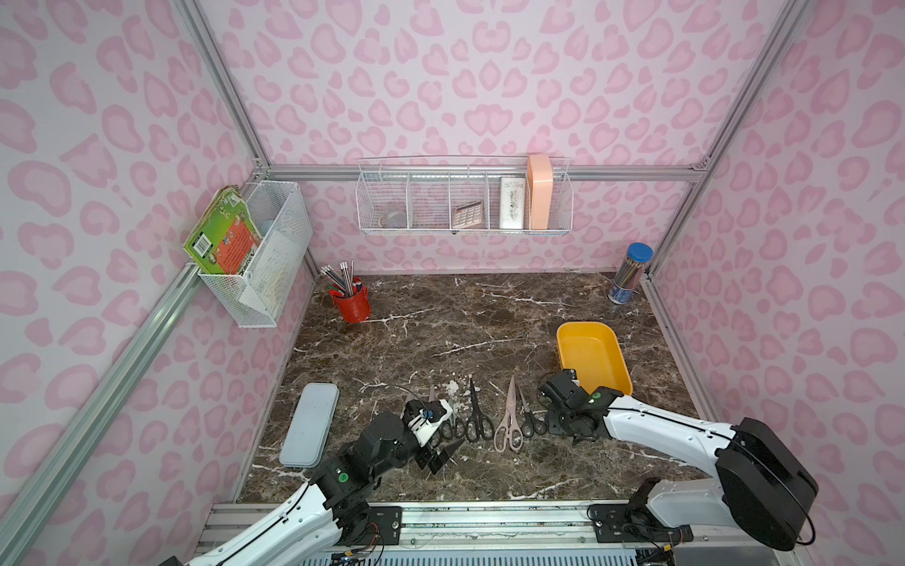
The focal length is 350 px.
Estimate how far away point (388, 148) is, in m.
0.945
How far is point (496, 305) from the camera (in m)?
1.139
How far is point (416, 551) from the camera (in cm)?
72.6
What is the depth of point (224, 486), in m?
0.816
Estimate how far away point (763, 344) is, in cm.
83.1
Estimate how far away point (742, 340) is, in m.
0.888
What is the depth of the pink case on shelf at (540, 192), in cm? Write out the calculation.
Endpoints: (540, 153), (540, 230)
Real size ≈ 18.7 cm
Apparent size = 230 - 153 = 77 px
Depth = focal length * real size / apparent size = 350 * 18.7 / 77 = 85.0 cm
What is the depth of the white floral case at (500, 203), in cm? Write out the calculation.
Endpoints: (500, 229), (501, 177)
Real size ≈ 13.7 cm
Apparent size = sqrt((501 - 500)^2 + (229 - 177)^2) = 52 px
Depth = focal length * real size / apparent size = 350 * 13.7 / 52 = 92.2 cm
